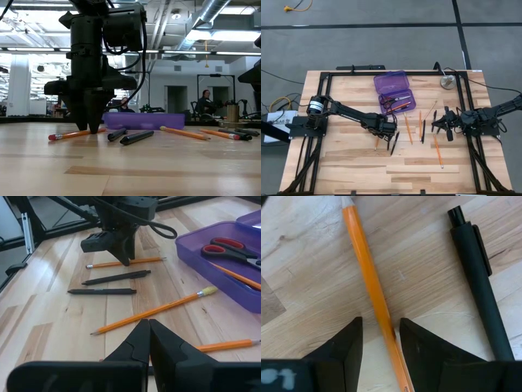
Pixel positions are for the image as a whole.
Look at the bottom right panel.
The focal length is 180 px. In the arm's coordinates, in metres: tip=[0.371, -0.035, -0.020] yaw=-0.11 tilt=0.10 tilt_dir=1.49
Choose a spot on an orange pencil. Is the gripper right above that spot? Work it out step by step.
Orange pencil: pixel (374, 294)
Going straight down, the gripper lands at: (383, 326)
Gap right in the picture ≈ -0.006 m
Gap up in the picture ≈ 0.025 m
Picture right, in the arm's axes = (cos(yaw), sin(yaw)) = (cos(-0.11), sin(-0.11)) = (0.994, -0.110)
Picture up, in the arm's axes = (-sin(yaw), cos(yaw)) = (0.110, 0.994)
Move = gap right × picture right + gap up × picture up = -0.006 × (0.994, -0.110) + 0.025 × (0.110, 0.994) = (-0.003, 0.026) m
Goal = tip + move = (0.371, -0.035) + (-0.003, 0.026) = (0.368, -0.009) m
Length of the move = √((-0.003)² + 0.026²) = 0.026 m
Lined up (within 0.02 m)? 0.026 ≥ 0.02, so no
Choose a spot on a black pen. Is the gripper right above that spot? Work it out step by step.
Black pen: pixel (479, 289)
Going straight down, the gripper lands at: (383, 326)
Gap right in the picture ≈ 0.045 m
Gap up in the picture ≈ 0.027 m
Picture right, in the arm's axes = (cos(yaw), sin(yaw)) = (cos(-0.11), sin(-0.11)) = (0.994, -0.110)
Picture up, in the arm's axes = (-sin(yaw), cos(yaw)) = (0.110, 0.994)
Move = gap right × picture right + gap up × picture up = 0.045 × (0.994, -0.110) + 0.027 × (0.110, 0.994) = (0.048, 0.022) m
Goal = tip + move = (0.371, -0.035) + (0.048, 0.022) = (0.419, -0.013) m
Length of the move = √(0.048² + 0.022²) = 0.053 m
Lined up (within 0.02 m)? 0.053 ≥ 0.02, so no
